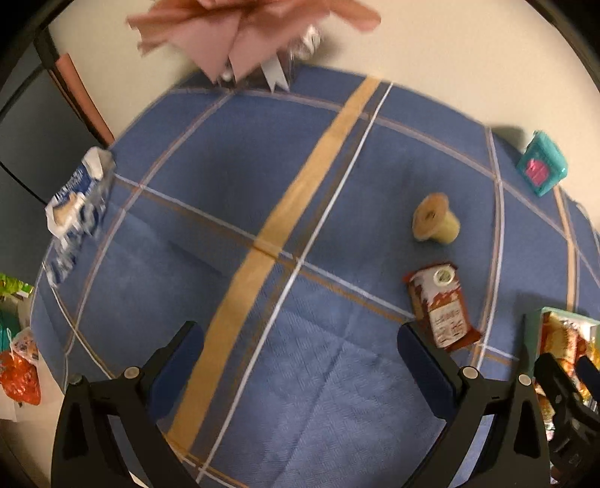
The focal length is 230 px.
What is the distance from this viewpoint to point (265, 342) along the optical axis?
6.81 inches

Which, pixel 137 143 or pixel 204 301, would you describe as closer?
pixel 204 301

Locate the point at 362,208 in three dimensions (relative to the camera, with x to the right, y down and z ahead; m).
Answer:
(0.061, -0.047, 0.211)

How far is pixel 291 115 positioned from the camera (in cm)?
26.7

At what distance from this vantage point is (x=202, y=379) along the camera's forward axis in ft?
0.532

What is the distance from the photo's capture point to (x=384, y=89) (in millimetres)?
292

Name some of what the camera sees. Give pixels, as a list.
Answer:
- crumpled blue-and-white packet (77, 195)

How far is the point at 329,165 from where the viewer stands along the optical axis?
231 mm

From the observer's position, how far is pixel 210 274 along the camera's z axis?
0.640 feet

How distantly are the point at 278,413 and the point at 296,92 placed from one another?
0.405m

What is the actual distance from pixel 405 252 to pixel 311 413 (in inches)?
6.31

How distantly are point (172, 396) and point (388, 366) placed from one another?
157 mm

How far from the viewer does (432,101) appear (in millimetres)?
283

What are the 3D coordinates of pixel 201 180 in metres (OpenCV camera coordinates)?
(-0.110, -0.088, 0.236)

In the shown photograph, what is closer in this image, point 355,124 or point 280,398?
point 280,398

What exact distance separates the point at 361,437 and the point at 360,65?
1.715 feet

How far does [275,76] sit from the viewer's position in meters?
0.253

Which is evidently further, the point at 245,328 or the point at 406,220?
the point at 406,220
